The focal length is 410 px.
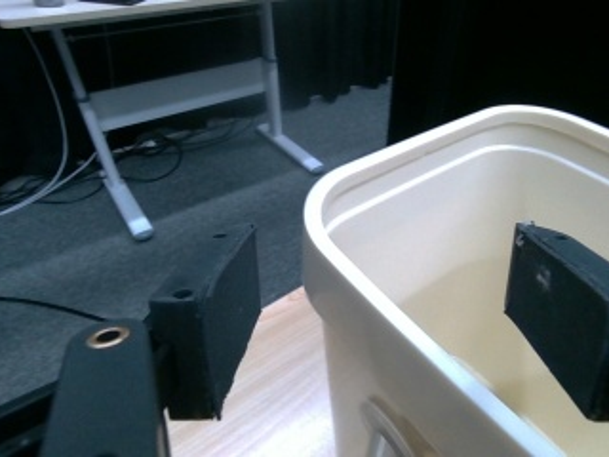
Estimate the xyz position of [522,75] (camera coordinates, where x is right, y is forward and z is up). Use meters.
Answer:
(0.625, 1.127, 0.440)

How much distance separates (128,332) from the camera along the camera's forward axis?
6.9 cm

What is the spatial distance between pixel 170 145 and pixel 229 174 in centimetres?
38.4

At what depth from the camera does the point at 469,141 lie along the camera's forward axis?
8.46 inches

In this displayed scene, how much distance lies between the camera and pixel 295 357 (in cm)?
44.1

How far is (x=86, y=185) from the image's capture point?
175.6cm

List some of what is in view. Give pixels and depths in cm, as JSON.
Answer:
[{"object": "bin", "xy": [455, 278], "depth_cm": 26.3}]

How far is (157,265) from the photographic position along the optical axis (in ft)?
4.627

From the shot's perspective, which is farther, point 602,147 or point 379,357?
point 602,147

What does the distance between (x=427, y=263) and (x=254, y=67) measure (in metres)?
1.756

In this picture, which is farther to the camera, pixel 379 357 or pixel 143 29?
pixel 143 29

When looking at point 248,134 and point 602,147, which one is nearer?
point 602,147

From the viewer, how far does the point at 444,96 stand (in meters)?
1.301

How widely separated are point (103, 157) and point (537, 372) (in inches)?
65.37

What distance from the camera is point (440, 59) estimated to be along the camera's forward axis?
4.146 ft

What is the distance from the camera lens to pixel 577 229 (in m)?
0.219

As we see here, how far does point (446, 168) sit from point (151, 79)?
182.8 cm

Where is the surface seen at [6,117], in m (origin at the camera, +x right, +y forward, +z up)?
(-1.088, 1.621, 0.409)
